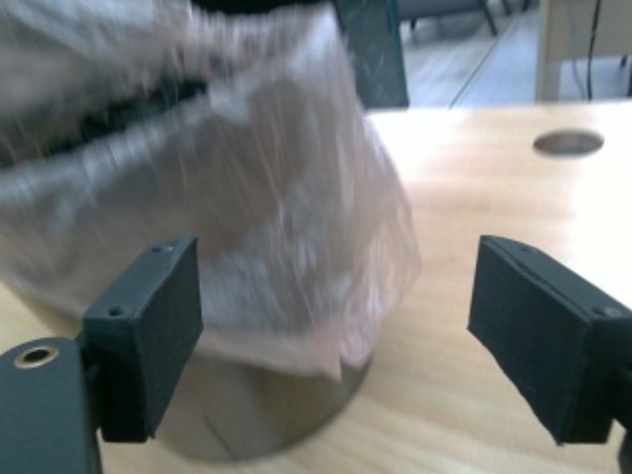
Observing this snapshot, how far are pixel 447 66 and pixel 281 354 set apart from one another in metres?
2.728

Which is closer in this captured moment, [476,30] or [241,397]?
[241,397]

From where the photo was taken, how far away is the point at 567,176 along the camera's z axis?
31.9cm

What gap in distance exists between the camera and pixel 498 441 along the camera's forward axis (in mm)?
181

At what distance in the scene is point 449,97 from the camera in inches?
84.71

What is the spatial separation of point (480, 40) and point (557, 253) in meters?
3.001

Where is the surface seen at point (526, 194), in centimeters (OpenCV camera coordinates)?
(15.1, -3.1, 31.4)

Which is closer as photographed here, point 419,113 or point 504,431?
point 504,431

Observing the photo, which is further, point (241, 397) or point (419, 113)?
point (419, 113)

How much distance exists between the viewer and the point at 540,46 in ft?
4.471

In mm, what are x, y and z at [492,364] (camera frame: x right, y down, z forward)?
(86, 62, 211)

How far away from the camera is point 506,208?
306 mm

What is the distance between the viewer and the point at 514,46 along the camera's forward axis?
2.548 metres

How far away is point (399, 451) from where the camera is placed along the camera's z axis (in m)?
0.187

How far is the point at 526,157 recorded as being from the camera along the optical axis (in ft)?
1.162

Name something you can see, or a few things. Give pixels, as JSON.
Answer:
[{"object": "blurred bag", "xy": [259, 178]}]

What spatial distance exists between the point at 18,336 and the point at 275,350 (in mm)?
278

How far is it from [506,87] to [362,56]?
860 mm
